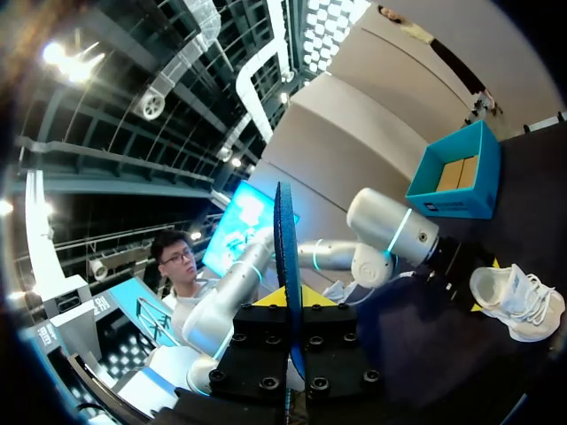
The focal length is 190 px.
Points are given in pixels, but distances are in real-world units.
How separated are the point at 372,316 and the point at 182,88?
23.708ft

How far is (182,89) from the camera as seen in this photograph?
4.275 metres

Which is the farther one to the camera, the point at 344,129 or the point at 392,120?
the point at 392,120

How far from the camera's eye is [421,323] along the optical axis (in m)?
0.391

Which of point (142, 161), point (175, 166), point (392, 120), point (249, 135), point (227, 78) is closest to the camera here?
point (392, 120)

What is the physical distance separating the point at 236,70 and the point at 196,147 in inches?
149.83

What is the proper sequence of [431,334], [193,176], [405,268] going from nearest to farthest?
[431,334], [405,268], [193,176]

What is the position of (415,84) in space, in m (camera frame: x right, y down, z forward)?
(1.384, -1.549, 1.412)

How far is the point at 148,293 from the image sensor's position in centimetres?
183.6

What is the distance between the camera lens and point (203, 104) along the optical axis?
5.565 m

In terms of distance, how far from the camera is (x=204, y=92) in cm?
523.4

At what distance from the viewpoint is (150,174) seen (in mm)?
5638

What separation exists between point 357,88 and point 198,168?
8.203 m

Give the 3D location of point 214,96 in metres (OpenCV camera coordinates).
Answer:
(-3.234, -4.831, 5.797)

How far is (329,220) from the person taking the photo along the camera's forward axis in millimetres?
1995

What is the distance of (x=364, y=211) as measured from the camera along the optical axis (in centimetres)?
34.4

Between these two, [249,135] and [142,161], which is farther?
[249,135]

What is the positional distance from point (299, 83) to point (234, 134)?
3869 millimetres

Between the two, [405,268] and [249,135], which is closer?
[405,268]

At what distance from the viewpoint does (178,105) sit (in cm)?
493.0

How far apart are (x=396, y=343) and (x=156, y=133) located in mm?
7703

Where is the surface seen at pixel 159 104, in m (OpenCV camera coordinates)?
(-4.690, -3.931, 4.238)

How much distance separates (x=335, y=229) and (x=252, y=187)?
3.218 feet
